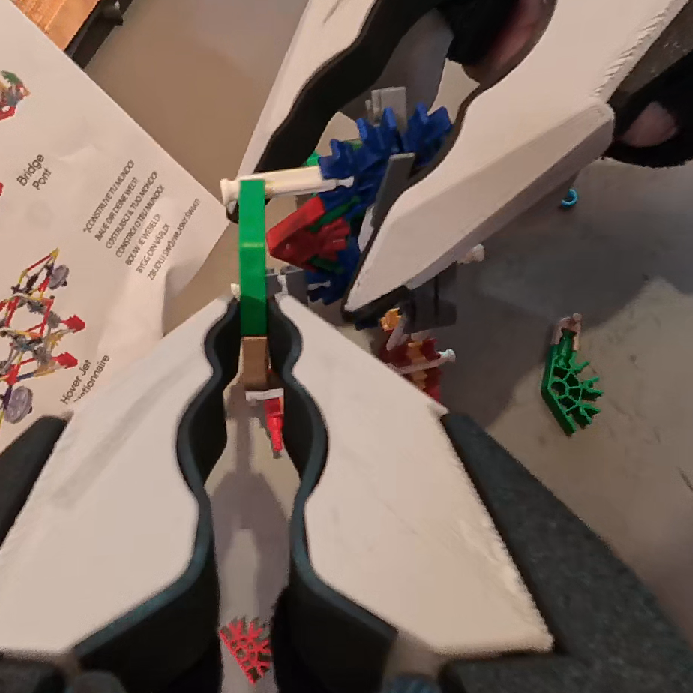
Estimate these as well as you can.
Say which is more distant from the camera: the flat green connector located at (x=251, y=259) or the grey table located at (x=634, y=345).
(1) the grey table
(2) the flat green connector
1
Not the pixel distance, the real one: how far is the surface at (x=679, y=416) from the surface at (x=517, y=492)?
(1) 48 mm
(2) 507 mm
(3) 106 mm
(4) 232 mm
4
What distance separates the green fan-shaped connector located at (x=571, y=388) from the camera?
(1) 159 mm
(2) 829 mm
(3) 478 mm
(4) 275 mm
4
Which is farther out, the surface at (x=217, y=36) or the surface at (x=517, y=492)?
(1) the surface at (x=217, y=36)
(2) the surface at (x=517, y=492)
1
Tell me: the surface at (x=412, y=434) or the surface at (x=679, y=416), which is nearer the camera?
(1) the surface at (x=412, y=434)
(2) the surface at (x=679, y=416)
1
Check: the surface at (x=197, y=304) nearer than 560 mm to camera?
(1) Yes
(2) No
1
The surface at (x=261, y=230) is how far from the camera?
(1) 86 mm
(2) 138 mm
(3) 221 mm
2
I'd like the distance from the camera to the surface at (x=639, y=504).
(1) 424 mm
(2) 269 mm
2
